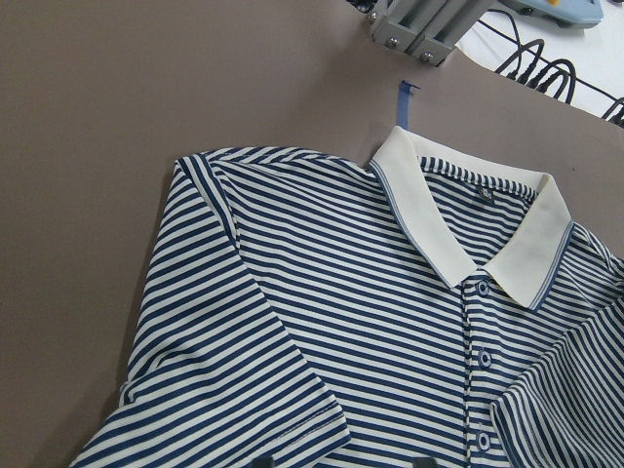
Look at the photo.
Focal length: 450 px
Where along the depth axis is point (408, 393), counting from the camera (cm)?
26.9 centimetres.
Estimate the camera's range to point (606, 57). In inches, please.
28.8 inches.
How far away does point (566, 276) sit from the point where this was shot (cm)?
35.9 centimetres.
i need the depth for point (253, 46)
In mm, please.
320 millimetres.
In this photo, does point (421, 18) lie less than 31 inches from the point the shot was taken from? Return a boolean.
True
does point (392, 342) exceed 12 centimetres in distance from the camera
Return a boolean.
True
